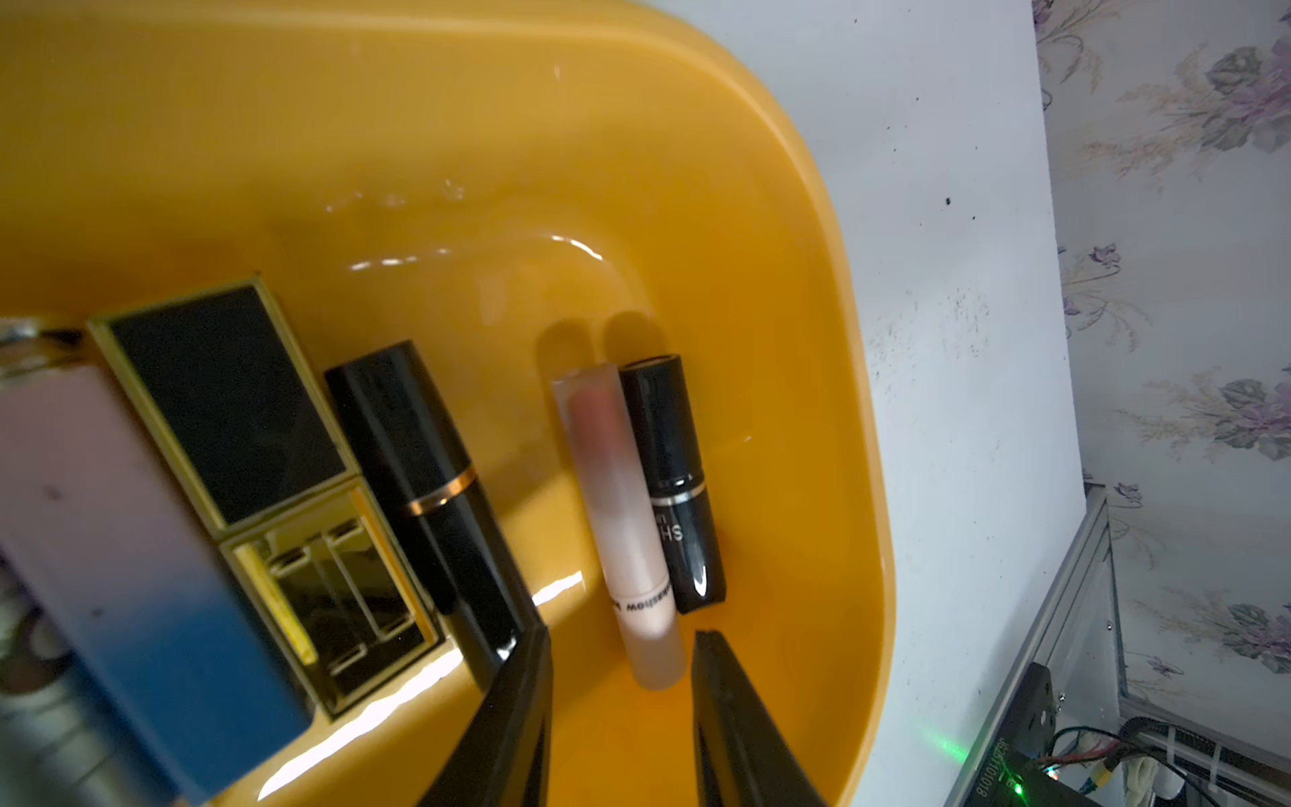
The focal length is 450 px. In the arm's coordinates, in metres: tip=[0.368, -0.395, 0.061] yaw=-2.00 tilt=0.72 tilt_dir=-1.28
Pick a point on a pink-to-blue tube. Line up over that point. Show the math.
Pink-to-blue tube: at (105, 532)
Where the gripper would land: (553, 580)
Offset right in the picture ≈ -0.084 m
Offset up in the picture ≈ 0.031 m
Picture right, in the arm's axes = (cos(yaw), sin(yaw)) = (cos(-2.00), sin(-2.00)) = (-0.416, -0.909)
Picture up, in the arm's axes = (-sin(yaw), cos(yaw)) = (0.909, -0.416)
Move = offset right × picture right + offset up × picture up = -0.084 × (-0.416, -0.909) + 0.031 × (0.909, -0.416) = (0.063, 0.063) m
New position = tip + move = (0.368, -0.395) + (0.063, 0.063) = (0.431, -0.332) m
Length of the move = √(0.063² + 0.063²) = 0.089 m
Lined up already (within 0.02 m)? 0.089 ≥ 0.02, so no
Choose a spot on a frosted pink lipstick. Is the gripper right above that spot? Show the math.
Frosted pink lipstick: at (619, 503)
Where the gripper would land: (553, 580)
Offset right in the picture ≈ 0.014 m
Offset up in the picture ≈ 0.022 m
Picture right, in the arm's axes = (cos(yaw), sin(yaw)) = (cos(-2.00), sin(-2.00)) = (-0.416, -0.909)
Picture up, in the arm's axes = (-sin(yaw), cos(yaw)) = (0.909, -0.416)
Move = offset right × picture right + offset up × picture up = 0.014 × (-0.416, -0.909) + 0.022 × (0.909, -0.416) = (0.014, -0.022) m
New position = tip + move = (0.368, -0.395) + (0.014, -0.022) = (0.382, -0.417) m
Length of the move = √(0.014² + (-0.022)²) = 0.026 m
Lined up (within 0.02 m)? 0.026 ≥ 0.02, so no
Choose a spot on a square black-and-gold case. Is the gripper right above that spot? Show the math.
Square black-and-gold case: at (230, 399)
Where the gripper would land: (553, 580)
Offset right in the picture ≈ -0.067 m
Offset up in the picture ≈ 0.051 m
Picture right, in the arm's axes = (cos(yaw), sin(yaw)) = (cos(-2.00), sin(-2.00)) = (-0.416, -0.909)
Picture up, in the arm's axes = (-sin(yaw), cos(yaw)) = (0.909, -0.416)
Move = offset right × picture right + offset up × picture up = -0.067 × (-0.416, -0.909) + 0.051 × (0.909, -0.416) = (0.074, 0.040) m
New position = tip + move = (0.368, -0.395) + (0.074, 0.040) = (0.442, -0.355) m
Length of the move = √(0.074² + 0.040²) = 0.084 m
Lined up (within 0.02 m)? 0.084 ≥ 0.02, so no
